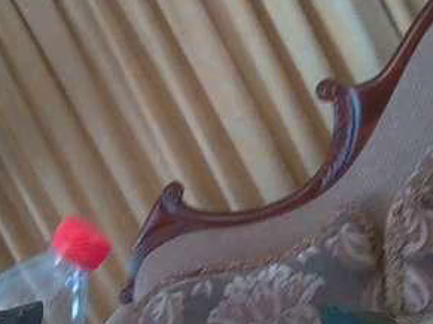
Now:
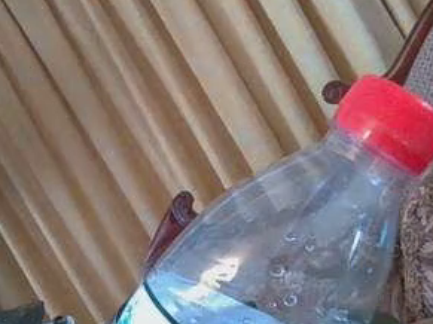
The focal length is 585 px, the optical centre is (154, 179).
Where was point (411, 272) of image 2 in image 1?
[393, 271]
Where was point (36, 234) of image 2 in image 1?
[27, 216]
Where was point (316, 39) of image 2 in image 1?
[313, 35]
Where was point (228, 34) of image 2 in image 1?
[226, 26]
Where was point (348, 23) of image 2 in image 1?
[346, 20]
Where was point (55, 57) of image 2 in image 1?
[53, 40]
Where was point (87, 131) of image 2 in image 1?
[81, 116]
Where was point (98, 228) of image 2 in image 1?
[89, 212]
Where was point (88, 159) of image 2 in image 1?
[81, 144]
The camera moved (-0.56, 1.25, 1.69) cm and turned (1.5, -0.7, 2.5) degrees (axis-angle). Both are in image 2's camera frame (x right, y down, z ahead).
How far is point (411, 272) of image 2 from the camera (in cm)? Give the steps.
Same point in image 1: (393, 271)
Lens distortion: small
Without the rotation = (393, 271) rotated by (-1.5, 0.7, -2.5) degrees = (407, 276)
Shift in x = 407 - 411 = -4 px, too small to triangulate
Estimated depth ≈ 134.8 cm
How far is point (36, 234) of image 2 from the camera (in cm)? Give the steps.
Same point in image 1: (27, 216)
Lens distortion: small
Without the rotation = (27, 216) rotated by (-1.5, 0.7, -2.5) degrees = (36, 237)
Shift in y = 237 - 234 = 3 px, too small to triangulate
Estimated depth ≈ 262.5 cm
